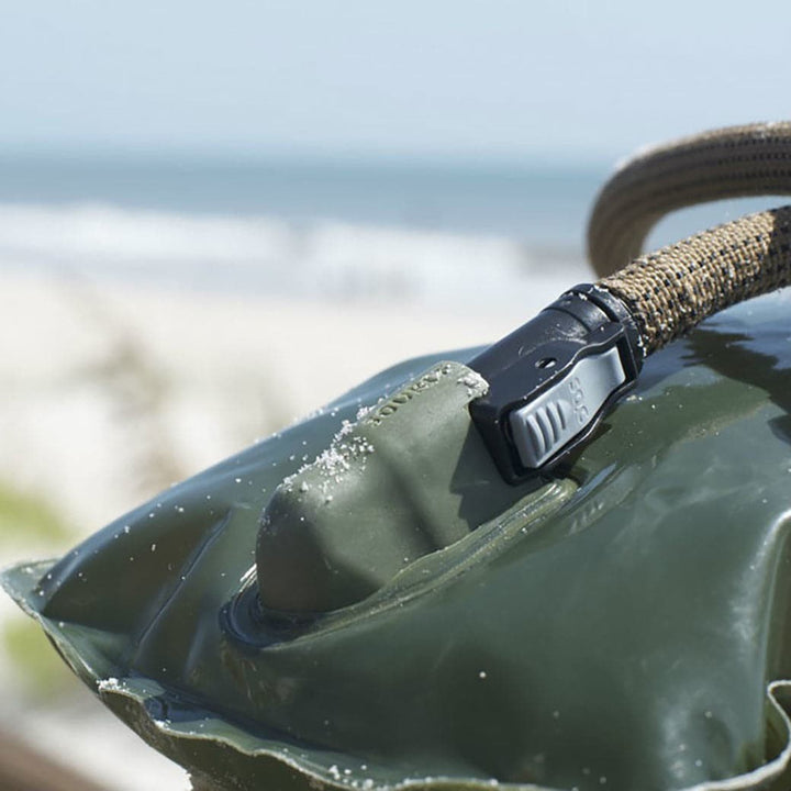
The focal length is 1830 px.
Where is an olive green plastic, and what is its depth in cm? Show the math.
Pixel: (381, 497)
Edges: (260, 598), (487, 389)
Apparent size = √((487 - 260)² + (598 - 389)²) = 309 px
Physical size ≈ 4.6 cm
Distance from the camera = focal length · physical size / apparent size = 1830 · 4.6 / 309 = 27.2 cm
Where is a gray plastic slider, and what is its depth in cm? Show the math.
Pixel: (565, 408)
Edges: (519, 453), (620, 356)
Apparent size = √((620 - 519)² + (453 - 356)²) = 140 px
Physical size ≈ 2.1 cm
Distance from the camera = focal length · physical size / apparent size = 1830 · 2.1 / 140 = 27.4 cm
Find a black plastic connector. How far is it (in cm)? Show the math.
Pixel: (555, 380)
Edges: (493, 457), (619, 299)
Apparent size = √((619 - 493)² + (457 - 299)²) = 202 px
Physical size ≈ 3.1 cm
Distance from the camera = focal length · physical size / apparent size = 1830 · 3.1 / 202 = 28.1 cm
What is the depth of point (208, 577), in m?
0.297
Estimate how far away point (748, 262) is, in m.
0.306
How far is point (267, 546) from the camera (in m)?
0.270
